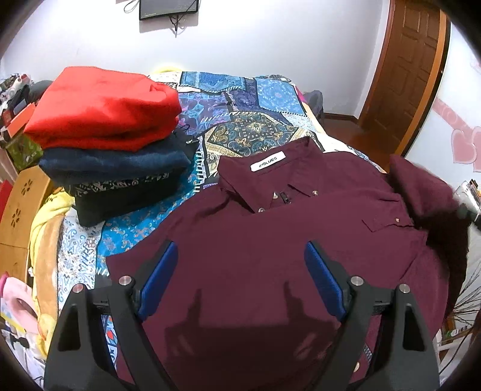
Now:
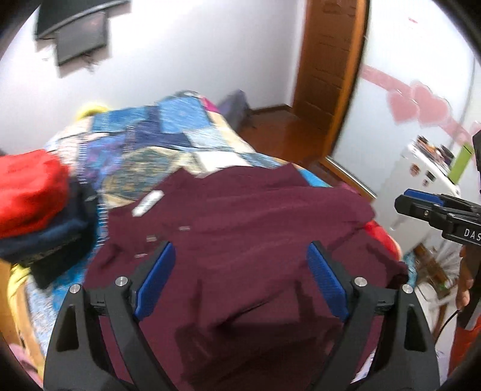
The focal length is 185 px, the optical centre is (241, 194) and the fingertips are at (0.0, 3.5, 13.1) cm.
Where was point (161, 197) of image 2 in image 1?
[285, 160]
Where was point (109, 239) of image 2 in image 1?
[215, 186]
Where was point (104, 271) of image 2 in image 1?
[198, 220]
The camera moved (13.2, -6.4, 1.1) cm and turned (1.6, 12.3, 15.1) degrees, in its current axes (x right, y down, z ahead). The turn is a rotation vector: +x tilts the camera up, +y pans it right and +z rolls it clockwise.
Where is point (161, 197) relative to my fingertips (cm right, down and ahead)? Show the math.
Same point in image 1: (285, 160)
Lens distortion: too large to triangulate
Depth: about 30.0 cm
Right of the camera: about -13.9 cm
Down from the camera: about 0.6 cm
From the fingertips = (right, down, depth) - fingertips = (-13.9, 0.6, 30.0) - (0.0, 3.5, 13.1) = (-13.9, -2.9, 16.9) cm
Between the fingers? no
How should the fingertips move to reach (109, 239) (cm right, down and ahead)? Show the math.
Same point in image 1: (215, 186)
Lens distortion: too large to triangulate
Depth: about 23.4 cm
Right of the camera: about -21.1 cm
Down from the camera: about 7.2 cm
From the fingertips = (right, down, depth) - fingertips = (-21.1, 7.2, 23.4) - (0.0, 3.5, 13.1) = (-21.1, 3.7, 10.3) cm
Between the fingers? no
